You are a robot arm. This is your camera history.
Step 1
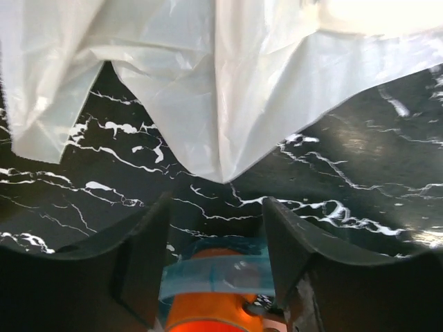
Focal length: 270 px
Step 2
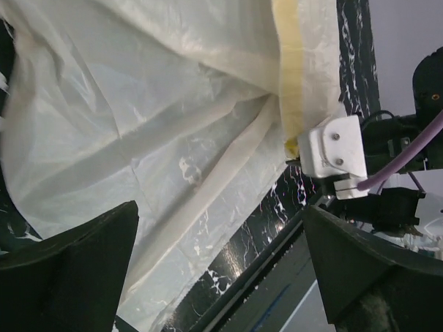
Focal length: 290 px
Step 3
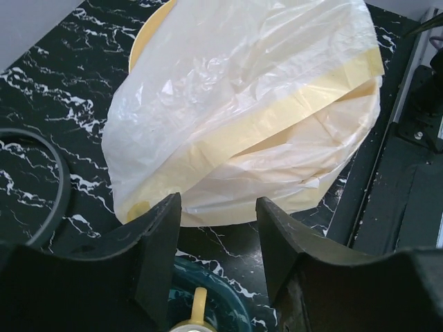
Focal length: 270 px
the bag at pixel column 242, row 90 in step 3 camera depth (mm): 215
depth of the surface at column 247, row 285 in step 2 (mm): 426
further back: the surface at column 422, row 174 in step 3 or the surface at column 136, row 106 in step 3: surface at column 422, row 174 in step 3
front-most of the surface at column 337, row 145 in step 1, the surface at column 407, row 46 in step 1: surface at column 407, row 46 in step 1
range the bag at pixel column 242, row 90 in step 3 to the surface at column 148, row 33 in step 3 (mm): 128
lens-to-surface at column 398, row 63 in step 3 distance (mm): 589
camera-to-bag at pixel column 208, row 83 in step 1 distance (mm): 212
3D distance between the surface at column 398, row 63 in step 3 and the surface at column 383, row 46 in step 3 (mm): 54
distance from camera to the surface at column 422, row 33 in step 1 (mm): 182
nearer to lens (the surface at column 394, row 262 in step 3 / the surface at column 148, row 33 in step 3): surface at column 394, row 262 in step 3
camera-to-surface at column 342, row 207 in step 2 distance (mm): 592
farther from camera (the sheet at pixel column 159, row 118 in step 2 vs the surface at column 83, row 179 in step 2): sheet at pixel column 159, row 118 in step 2
